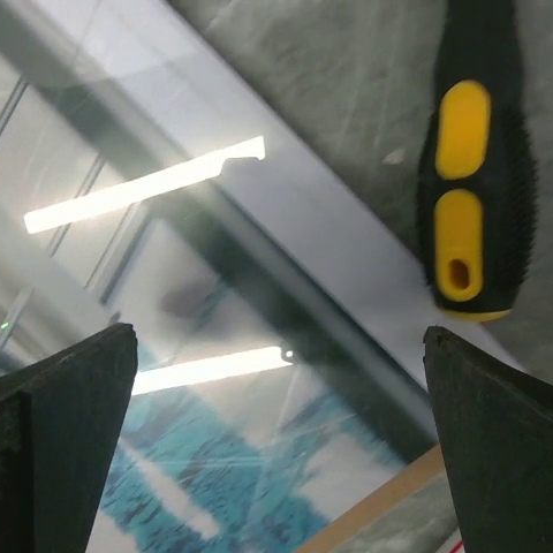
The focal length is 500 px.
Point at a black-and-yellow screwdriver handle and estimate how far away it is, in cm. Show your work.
Pixel: (476, 187)
Endpoints: (421, 160), (532, 160)
Size in the image = 532 - 421 = 111 px
Physical size: about 2.8 cm
Distance = focal length * physical size / size in the image = 500 * 2.8 / 111 = 12.6 cm
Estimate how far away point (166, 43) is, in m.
0.147
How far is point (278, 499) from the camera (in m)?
0.184
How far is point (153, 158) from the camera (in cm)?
15.6
